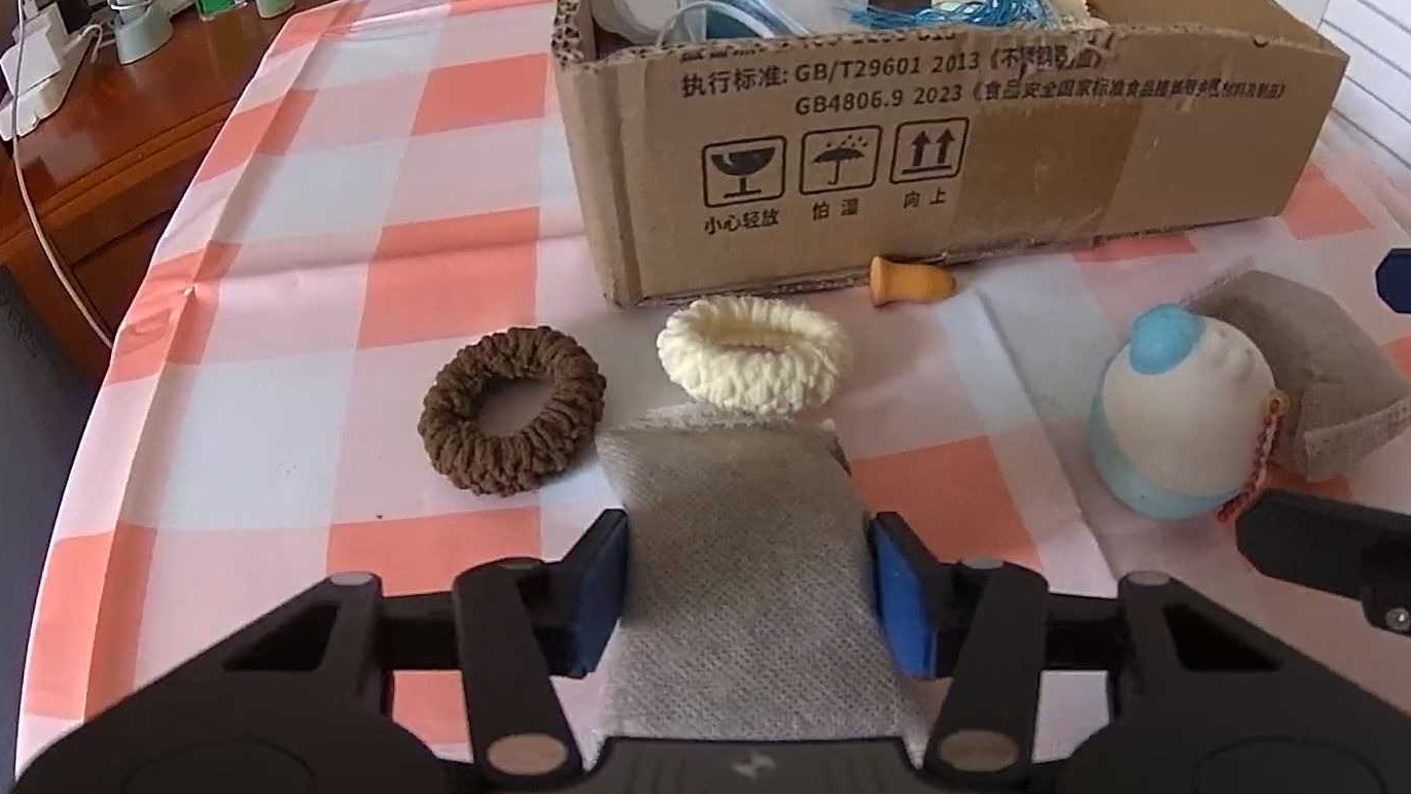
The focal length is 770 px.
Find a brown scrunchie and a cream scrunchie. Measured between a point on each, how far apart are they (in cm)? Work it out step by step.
Brown scrunchie: pixel (479, 461), depth ≈ 16.5 cm
Cream scrunchie: pixel (747, 354), depth ≈ 18.2 cm
Offset across the image ≈ 6.5 cm
Depth offset = 18.2 - 16.5 = 1.7 cm
Distance = sqrt(offset across the image^2 + depth offset^2) = sqrt(6.5^2 + 1.7^2) = 6.7 cm
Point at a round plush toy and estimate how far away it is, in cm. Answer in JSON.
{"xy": [1182, 401], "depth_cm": 14.5}
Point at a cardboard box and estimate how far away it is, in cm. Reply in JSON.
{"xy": [724, 164], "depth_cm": 17.9}
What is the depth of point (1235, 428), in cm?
13.9
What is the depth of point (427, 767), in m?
0.06
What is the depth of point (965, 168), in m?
0.20
